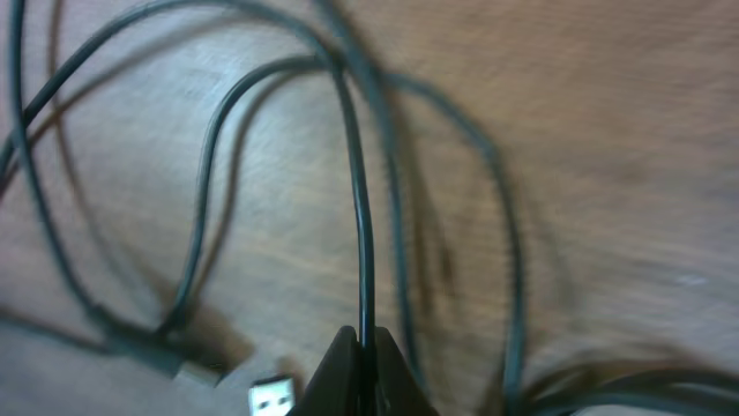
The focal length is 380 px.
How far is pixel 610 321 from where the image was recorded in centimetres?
9.5

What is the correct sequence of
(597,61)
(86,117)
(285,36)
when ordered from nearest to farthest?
(597,61) → (285,36) → (86,117)

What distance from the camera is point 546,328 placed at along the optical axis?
0.099m

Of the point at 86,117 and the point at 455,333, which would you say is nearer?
the point at 455,333

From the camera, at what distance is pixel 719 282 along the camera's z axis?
8.9 centimetres

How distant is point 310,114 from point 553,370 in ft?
0.324

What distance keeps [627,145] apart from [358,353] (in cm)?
8.2

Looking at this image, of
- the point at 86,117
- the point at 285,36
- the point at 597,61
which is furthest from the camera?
the point at 86,117

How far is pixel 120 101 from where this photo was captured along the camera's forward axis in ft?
0.426

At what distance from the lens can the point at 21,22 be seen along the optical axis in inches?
5.46

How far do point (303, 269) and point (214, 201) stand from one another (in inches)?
1.48

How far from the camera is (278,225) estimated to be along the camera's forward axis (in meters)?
0.117

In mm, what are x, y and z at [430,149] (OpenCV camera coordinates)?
(18, -16, 104)

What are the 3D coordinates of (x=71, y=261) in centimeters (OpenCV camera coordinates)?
(-11.2, 2.1, 14.1)

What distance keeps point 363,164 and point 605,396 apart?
8.8 cm

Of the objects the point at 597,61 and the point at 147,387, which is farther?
the point at 147,387

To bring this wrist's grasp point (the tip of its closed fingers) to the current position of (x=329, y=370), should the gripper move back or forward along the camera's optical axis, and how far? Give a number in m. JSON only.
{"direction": "back", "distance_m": 0.027}

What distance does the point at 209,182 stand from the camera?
123 mm

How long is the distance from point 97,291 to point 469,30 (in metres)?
0.155

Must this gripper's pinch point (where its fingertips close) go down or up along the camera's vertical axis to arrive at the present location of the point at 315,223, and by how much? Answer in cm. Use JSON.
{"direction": "up", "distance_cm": 3.0}

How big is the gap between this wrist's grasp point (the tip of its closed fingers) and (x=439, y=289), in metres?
0.027

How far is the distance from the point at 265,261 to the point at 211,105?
5.3 centimetres

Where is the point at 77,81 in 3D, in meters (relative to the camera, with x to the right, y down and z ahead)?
(-0.104, -0.046, 0.134)

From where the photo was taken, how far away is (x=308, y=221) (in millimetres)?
115

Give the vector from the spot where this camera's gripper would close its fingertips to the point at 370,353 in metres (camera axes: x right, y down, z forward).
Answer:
(0.001, -0.004, -0.015)

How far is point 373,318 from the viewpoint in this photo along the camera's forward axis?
0.306ft

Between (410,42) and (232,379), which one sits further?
(232,379)
